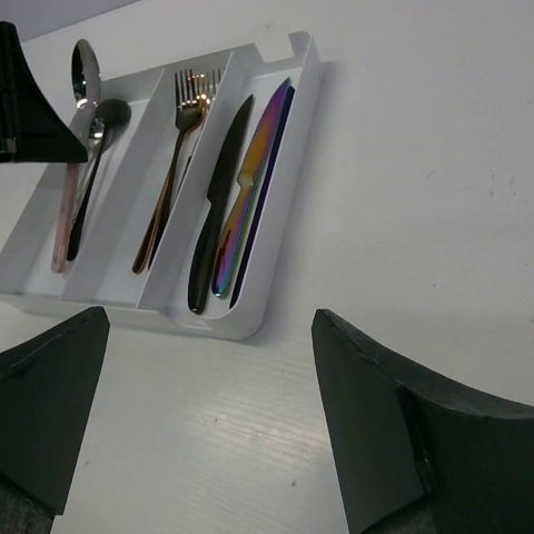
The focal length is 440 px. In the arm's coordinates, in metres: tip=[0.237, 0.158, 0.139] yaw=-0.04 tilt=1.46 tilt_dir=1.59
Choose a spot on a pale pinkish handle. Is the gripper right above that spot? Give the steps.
Pale pinkish handle: at (65, 219)
Spot straight below the gripper: (321, 409)
Gap right in the picture: about -0.211 m
Gap up in the picture: about 0.188 m
Picture right, in the arm's axes = (cos(yaw), sin(yaw)) = (cos(-0.04), sin(-0.04)) = (0.999, -0.040)
Picture up, in the arm's axes = (-sin(yaw), cos(yaw)) = (0.040, 0.999)
Move = gap right * picture right + gap up * picture up = -0.211 * (0.999, -0.040) + 0.188 * (0.040, 0.999) = (-0.203, 0.196) m
New position = tip + move = (0.237, 0.158) + (-0.203, 0.196) = (0.034, 0.354) m
Distance to move = sqrt((-0.203)^2 + 0.196^2) = 0.282 m
Lined up (within 0.02 m)? 0.282 >= 0.02, so no
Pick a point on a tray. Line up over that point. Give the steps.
Tray: at (149, 300)
Spot straight below the gripper: (321, 409)
Gap right in the picture: about -0.106 m
Gap up in the picture: about 0.081 m
Picture right, in the arm's axes = (cos(yaw), sin(yaw)) = (cos(-0.04), sin(-0.04)) = (0.999, -0.040)
Picture up, in the arm's axes = (-sin(yaw), cos(yaw)) = (0.040, 0.999)
Move = gap right * picture right + gap up * picture up = -0.106 * (0.999, -0.040) + 0.081 * (0.040, 0.999) = (-0.103, 0.085) m
New position = tip + move = (0.237, 0.158) + (-0.103, 0.085) = (0.134, 0.243) m
Distance to move = sqrt((-0.103)^2 + 0.085^2) = 0.134 m
Lined up before moving (within 0.02 m)? 0.134 >= 0.02, so no
